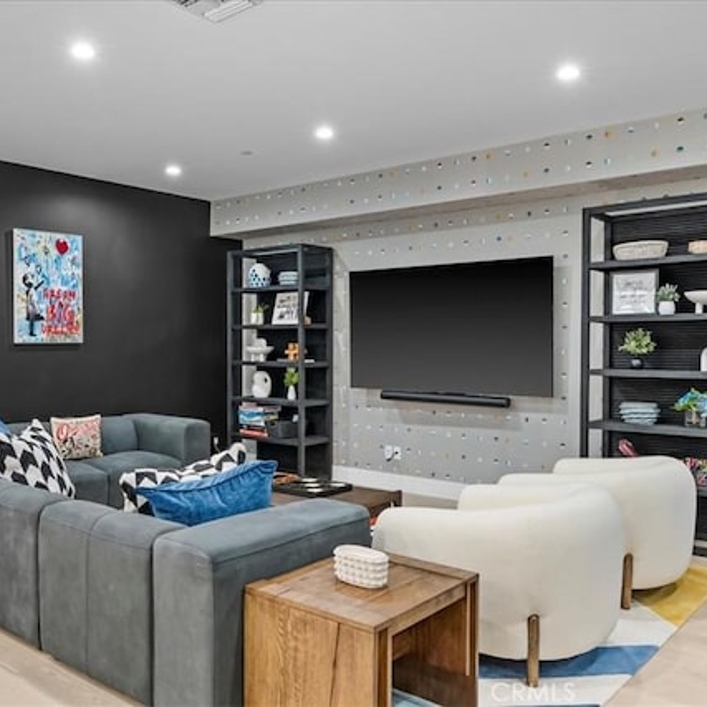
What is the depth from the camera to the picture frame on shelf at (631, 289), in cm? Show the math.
Edge pixels: (610, 292), (657, 292)
Physical size across the view ≈ 29.6 cm
Size in pixels = 657 - 610 = 47 px
Focal length ≈ 730 px
Distance = focal length * physical size / size in pixels = 730 * 29.6 / 47 = 459.7 cm
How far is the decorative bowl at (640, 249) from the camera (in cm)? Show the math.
Edge pixels: (612, 252), (668, 247)
Physical size across the view ≈ 34.8 cm
Size in pixels = sqrt((668 - 612)^2 + (252 - 247)^2) = 56 px
Distance = focal length * physical size / size in pixels = 730 * 34.8 / 56 = 453.6 cm
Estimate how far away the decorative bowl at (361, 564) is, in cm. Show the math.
Edge pixels: (333, 567), (389, 567)
Physical size across the view ≈ 16.6 cm
Size in pixels = 389 - 333 = 56 px
Distance = focal length * physical size / size in pixels = 730 * 16.6 / 56 = 216.4 cm
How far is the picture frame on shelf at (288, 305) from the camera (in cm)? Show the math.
Edge pixels: (271, 321), (310, 321)
Physical size across the view ≈ 35.1 cm
Size in pixels = 310 - 271 = 39 px
Distance = focal length * physical size / size in pixels = 730 * 35.1 / 39 = 657.0 cm
